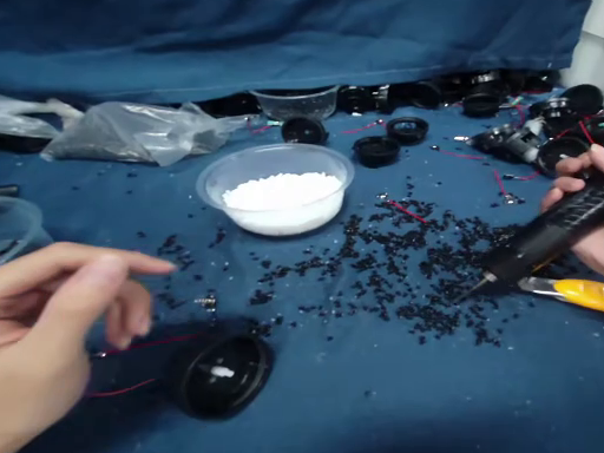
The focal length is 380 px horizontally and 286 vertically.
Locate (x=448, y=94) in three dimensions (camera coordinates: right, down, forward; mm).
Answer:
(238, -293, 568)

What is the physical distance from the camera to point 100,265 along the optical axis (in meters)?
0.188

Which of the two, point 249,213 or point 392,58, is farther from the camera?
point 392,58

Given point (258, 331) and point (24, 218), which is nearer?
point (258, 331)

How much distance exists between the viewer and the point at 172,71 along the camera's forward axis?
55.0cm

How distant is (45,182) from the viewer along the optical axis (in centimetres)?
51.0

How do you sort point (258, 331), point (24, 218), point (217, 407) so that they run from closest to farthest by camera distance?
1. point (217, 407)
2. point (258, 331)
3. point (24, 218)

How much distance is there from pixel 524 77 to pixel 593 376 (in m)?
0.590

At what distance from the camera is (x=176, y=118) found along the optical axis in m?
0.527

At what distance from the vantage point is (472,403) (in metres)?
0.232

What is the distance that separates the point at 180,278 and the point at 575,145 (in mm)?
435

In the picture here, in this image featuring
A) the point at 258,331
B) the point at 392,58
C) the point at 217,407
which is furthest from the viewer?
the point at 392,58

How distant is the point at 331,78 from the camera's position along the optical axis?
1.743 feet

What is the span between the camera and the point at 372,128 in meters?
0.526

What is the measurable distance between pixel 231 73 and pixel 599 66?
0.566m

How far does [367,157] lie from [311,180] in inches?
3.70

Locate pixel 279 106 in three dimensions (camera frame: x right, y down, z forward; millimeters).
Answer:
(-31, -242, 574)

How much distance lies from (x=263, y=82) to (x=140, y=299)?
46.0 cm

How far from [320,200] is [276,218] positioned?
0.149 feet

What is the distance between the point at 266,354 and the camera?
0.276m

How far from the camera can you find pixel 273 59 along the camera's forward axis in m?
0.526

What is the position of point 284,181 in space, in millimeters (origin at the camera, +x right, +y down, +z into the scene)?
(-16, -65, 412)
